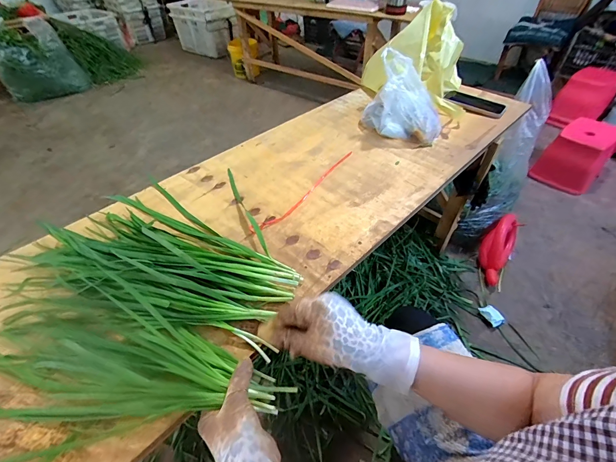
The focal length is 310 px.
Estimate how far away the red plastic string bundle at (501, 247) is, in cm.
120.2
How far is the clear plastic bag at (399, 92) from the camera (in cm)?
75.6
